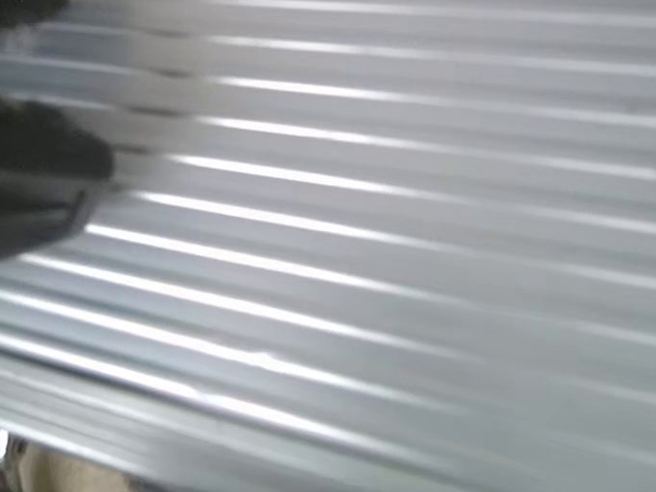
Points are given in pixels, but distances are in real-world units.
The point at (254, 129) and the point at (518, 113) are 3.3 cm apart.
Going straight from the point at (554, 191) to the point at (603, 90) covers 1.3 cm.
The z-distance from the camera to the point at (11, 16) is 8.4 cm.
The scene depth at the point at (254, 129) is 8.8 cm.
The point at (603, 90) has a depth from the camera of 8.6 cm.
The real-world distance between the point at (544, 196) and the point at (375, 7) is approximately 3.0 cm.
